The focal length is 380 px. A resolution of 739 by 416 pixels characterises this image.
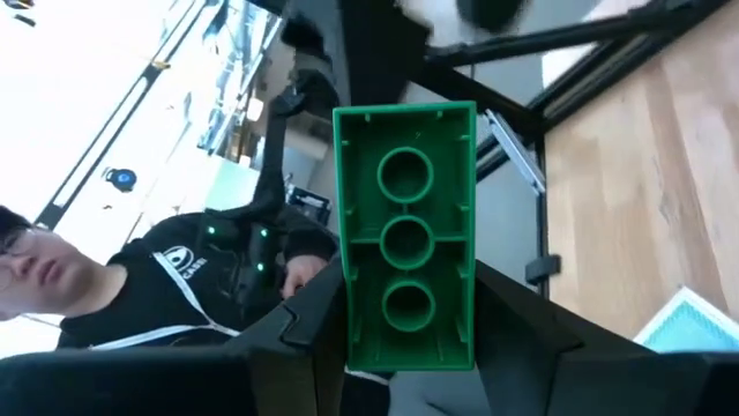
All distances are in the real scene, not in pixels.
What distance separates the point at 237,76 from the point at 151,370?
390.5cm

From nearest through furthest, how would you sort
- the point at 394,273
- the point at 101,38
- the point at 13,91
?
the point at 394,273 < the point at 13,91 < the point at 101,38

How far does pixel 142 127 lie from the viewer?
3.043 m

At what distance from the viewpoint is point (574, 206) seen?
1.601 feet

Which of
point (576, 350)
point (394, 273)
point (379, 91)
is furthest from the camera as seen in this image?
point (379, 91)

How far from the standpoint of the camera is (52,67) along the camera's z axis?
2716mm

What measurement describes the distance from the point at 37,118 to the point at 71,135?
212 millimetres

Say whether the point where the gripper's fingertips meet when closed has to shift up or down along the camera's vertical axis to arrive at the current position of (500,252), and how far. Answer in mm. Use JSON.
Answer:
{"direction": "down", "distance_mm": 50}

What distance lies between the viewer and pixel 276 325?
0.216 feet

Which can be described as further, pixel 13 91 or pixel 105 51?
pixel 105 51

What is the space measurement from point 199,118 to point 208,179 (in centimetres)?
55.7

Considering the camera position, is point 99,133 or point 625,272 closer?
point 625,272

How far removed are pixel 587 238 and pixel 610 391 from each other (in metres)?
0.465

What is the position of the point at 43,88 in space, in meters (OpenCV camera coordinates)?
(-2.370, -0.878, 2.667)

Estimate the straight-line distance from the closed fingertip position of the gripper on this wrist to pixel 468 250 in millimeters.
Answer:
27

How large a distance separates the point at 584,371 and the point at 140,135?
11.780ft

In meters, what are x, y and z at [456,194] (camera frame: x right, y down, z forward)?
(0.021, -0.004, 0.090)

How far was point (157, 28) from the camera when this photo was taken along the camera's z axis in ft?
10.358

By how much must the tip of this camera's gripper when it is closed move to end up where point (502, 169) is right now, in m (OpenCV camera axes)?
(0.233, -0.093, 0.578)

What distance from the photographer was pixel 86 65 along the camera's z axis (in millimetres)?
2839

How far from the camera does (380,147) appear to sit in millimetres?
91

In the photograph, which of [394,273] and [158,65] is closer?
[394,273]

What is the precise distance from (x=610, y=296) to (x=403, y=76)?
0.378 m

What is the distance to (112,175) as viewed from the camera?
9.437 feet

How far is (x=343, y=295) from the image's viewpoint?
8.4cm

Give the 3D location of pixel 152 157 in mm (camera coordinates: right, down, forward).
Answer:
(-1797, -429, 3053)

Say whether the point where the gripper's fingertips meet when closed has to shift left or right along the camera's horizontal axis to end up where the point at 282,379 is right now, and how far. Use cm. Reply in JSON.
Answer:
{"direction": "left", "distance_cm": 2.1}
